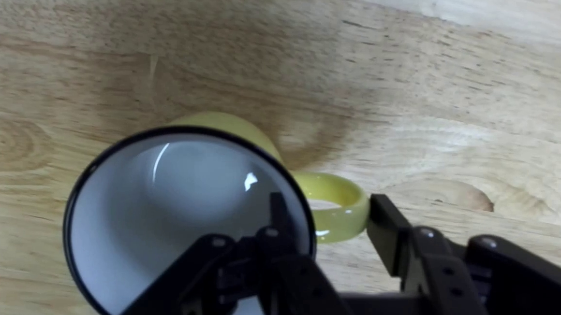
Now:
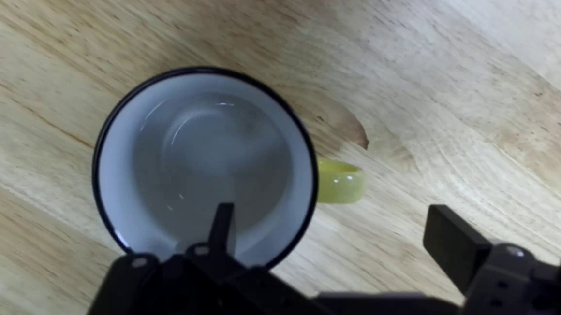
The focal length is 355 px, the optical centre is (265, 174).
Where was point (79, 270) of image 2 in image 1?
out of view
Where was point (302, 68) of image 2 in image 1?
[406, 163]
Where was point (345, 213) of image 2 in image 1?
hidden
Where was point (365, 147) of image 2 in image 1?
[492, 210]
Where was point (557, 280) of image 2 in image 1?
on the gripper
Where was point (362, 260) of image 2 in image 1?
hidden
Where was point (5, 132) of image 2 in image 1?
hidden
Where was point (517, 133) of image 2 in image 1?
out of view
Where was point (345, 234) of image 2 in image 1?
hidden
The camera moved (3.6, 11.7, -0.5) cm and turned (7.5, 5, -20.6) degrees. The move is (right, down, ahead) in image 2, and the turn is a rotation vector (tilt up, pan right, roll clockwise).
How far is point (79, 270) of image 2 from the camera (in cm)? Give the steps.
Match in image 1: out of view, so can't triangulate
Estimated depth ≈ 24.7 cm
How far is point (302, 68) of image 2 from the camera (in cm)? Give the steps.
Match in image 1: (406, 163)
Lens distortion: small
With the camera's turn undone = (406, 163) rotated by (-7.5, -5, 20.6) degrees = (360, 252)
Shift in y = 252 − 68 = 184 px
Pixels from centre = 252 − 174 = 78 px
Depth = (focal length × move down − pixels from centre × move ahead) ÷ shift = (355 × 11.7 − 78 × (-0.5)) ÷ 184 = (4153.5 − (-39)) ÷ 184 = 4192.5 ÷ 184 = 22.8 cm
